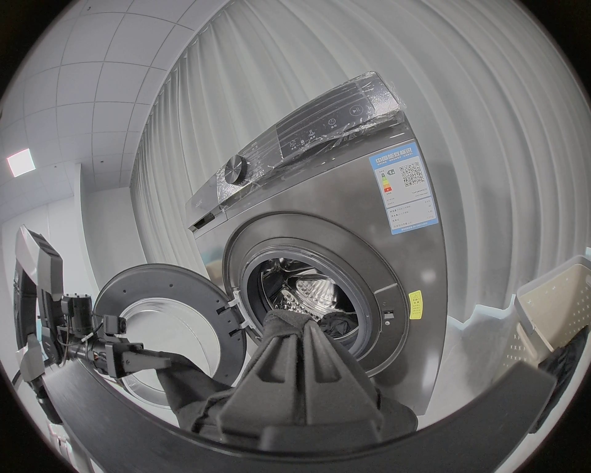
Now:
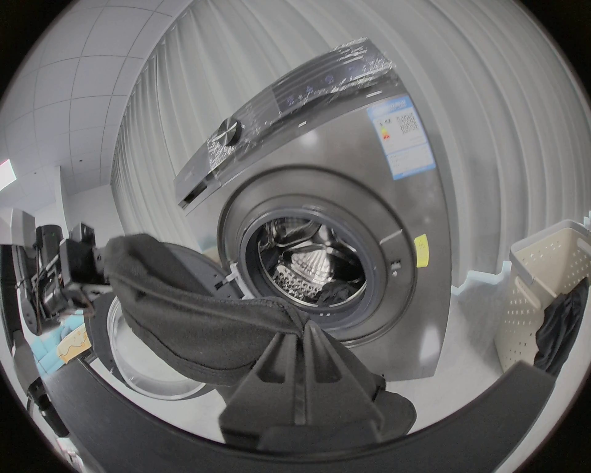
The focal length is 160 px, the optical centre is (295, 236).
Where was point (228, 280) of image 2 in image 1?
[230, 306]
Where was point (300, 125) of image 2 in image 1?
[300, 173]
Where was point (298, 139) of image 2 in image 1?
[297, 187]
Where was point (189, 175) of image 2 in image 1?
[199, 204]
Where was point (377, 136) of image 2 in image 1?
[378, 188]
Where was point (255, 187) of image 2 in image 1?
[257, 226]
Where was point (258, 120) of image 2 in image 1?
[262, 162]
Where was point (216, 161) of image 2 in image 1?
[223, 196]
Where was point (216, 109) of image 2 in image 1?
[232, 127]
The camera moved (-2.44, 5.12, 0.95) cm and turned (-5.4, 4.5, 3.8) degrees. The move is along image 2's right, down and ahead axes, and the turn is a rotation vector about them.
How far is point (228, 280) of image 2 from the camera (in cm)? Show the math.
Same point in image 1: (230, 306)
Lens distortion: too large to triangulate
Estimated depth ≈ 40.6 cm
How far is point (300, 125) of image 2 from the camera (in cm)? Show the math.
Same point in image 1: (300, 173)
Lens distortion: too large to triangulate
Estimated depth ≈ 21.9 cm
